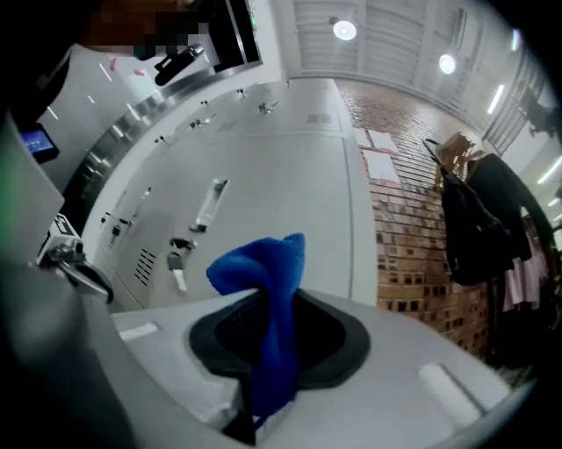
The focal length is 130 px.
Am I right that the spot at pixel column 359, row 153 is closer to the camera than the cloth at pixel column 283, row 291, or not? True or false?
false
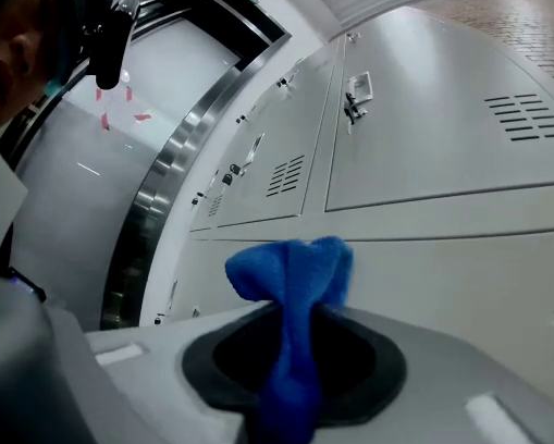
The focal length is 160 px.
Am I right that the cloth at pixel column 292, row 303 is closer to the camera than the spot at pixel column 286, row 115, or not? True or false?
true
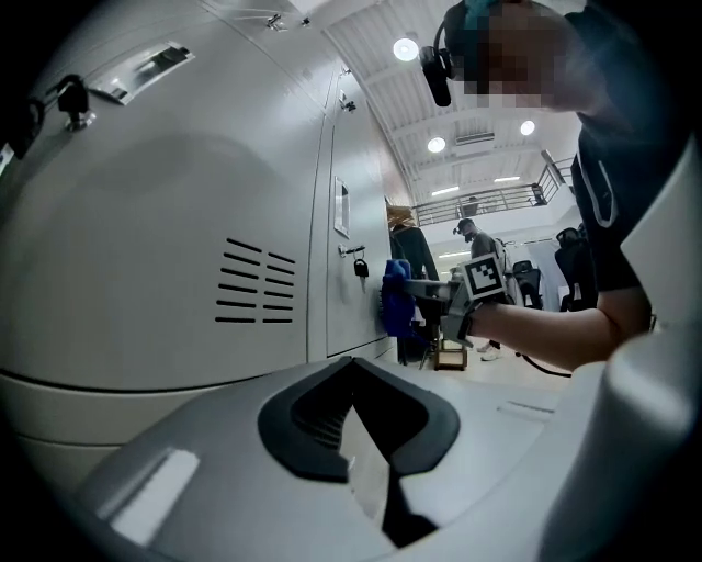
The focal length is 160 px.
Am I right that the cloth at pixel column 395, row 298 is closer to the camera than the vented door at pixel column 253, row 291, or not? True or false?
false
